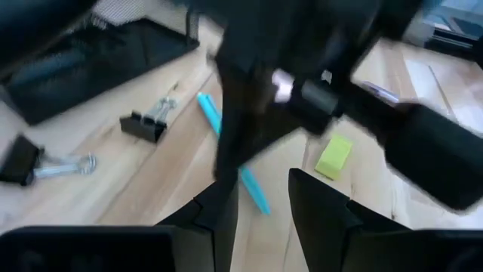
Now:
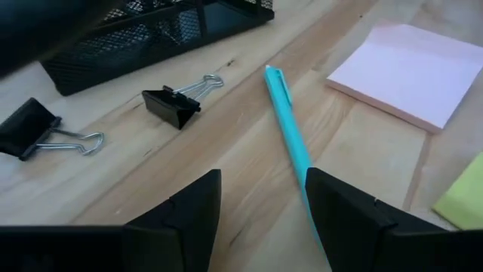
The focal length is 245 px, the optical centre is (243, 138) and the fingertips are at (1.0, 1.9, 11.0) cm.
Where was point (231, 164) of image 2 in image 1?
[199, 166]
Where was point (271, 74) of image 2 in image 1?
[203, 100]
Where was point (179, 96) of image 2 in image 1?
[148, 118]
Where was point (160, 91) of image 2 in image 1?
[131, 114]
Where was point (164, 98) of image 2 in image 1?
[140, 121]
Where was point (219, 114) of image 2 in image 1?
[180, 129]
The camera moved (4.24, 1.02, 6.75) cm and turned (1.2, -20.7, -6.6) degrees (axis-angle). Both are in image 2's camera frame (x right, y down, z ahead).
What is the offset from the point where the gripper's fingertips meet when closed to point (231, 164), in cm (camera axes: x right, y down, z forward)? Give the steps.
In image 1: (199, 166)
Lens distortion: small
With the camera's turn undone = (199, 166) rotated by (-1.2, 20.7, 6.6) degrees = (285, 171)
Shift in x = 285 - 231 = 54 px
Pixels from centre = 285 - 243 = 42 px
Depth = (focal length · move right - pixels from centre · move ahead) / shift = (245 · 4.24 - 42 · 6.75) / 54 = (1038.8 - 283.5) / 54 = 755.3 / 54 = 14.0 cm
Right of the camera = (x - centre x) · depth / focal length = (231 - 243) · 14.0 / 245 = -0.7 cm
Down from the camera = (y - centre y) · depth / focal length = (164 - 138) · 14.0 / 245 = 1.5 cm
Offset = (right, down, depth) - fingertips = (-0.7, 1.5, 14.0) - (1.0, 1.9, 11.0) = (-1.7, -0.4, 3.0) cm
Between the fingers? no
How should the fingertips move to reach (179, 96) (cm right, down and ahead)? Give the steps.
In image 1: (148, 118)
Lens distortion: small
With the camera's turn undone = (148, 118) rotated by (-1.2, 20.7, 6.6) degrees = (243, 119)
Shift in x = 243 - 179 = 64 px
Pixels from centre = 243 - 243 = 0 px
Depth = (focal length · move right - pixels from centre · move ahead) / shift = (245 · 4.24 - 0 · 6.75) / 64 = (1038.8 - 0) / 64 = 1038.8 / 64 = 16.2 cm
Right of the camera = (x - centre x) · depth / focal length = (179 - 243) · 16.2 / 245 = -4.2 cm
Down from the camera = (y - centre y) · depth / focal length = (96 - 138) · 16.2 / 245 = -2.8 cm
Offset = (right, down, depth) - fingertips = (-4.2, -2.8, 16.2) - (1.0, 1.9, 11.0) = (-5.2, -4.7, 5.2) cm
Between the fingers? no
